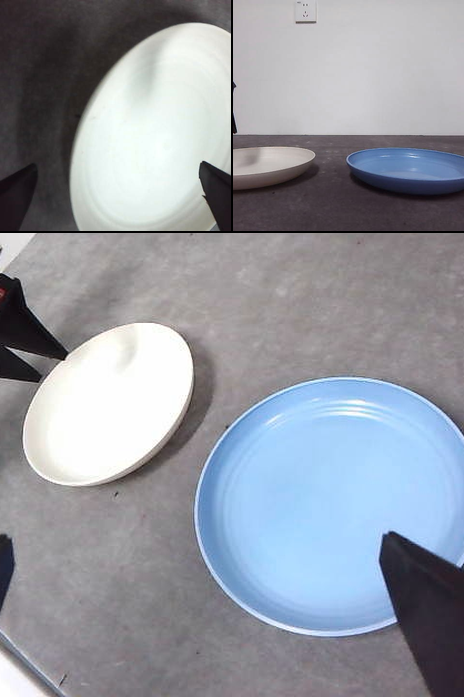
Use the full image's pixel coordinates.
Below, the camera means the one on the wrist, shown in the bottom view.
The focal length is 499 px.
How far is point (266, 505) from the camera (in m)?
0.388
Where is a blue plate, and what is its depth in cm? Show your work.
Position in the image: (337, 496)
Opposite edges: (227, 594), (444, 413)
Size in the image = sqrt((444 - 227)^2 + (594 - 413)^2) = 283 px
True size: about 19.7 cm
Distance = focal length * true size / size in the image = 499 * 19.7 / 283 = 34.7 cm
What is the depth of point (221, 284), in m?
0.572
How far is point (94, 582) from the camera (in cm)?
42.6
